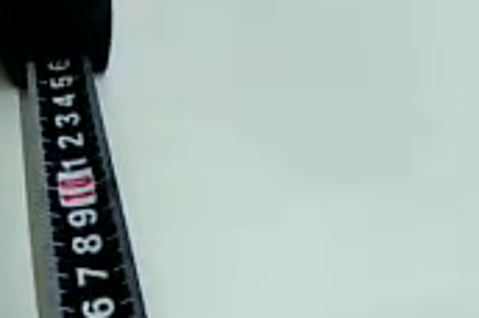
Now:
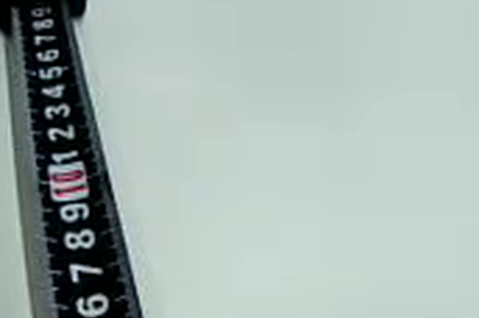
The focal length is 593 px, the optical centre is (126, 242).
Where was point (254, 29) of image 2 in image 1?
[285, 78]
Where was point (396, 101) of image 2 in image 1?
[434, 160]
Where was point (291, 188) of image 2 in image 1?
[326, 260]
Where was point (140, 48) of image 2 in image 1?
[165, 100]
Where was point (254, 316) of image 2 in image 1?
out of view
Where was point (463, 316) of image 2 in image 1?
out of view
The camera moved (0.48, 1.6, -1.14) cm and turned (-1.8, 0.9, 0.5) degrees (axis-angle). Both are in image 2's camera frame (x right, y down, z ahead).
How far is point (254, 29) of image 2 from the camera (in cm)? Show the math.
Match in image 1: (285, 78)
Lens distortion: too large to triangulate
Depth ≈ 22.0 cm
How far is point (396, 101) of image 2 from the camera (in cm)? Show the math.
Match in image 1: (434, 160)
Lens distortion: too large to triangulate
Depth ≈ 19.7 cm
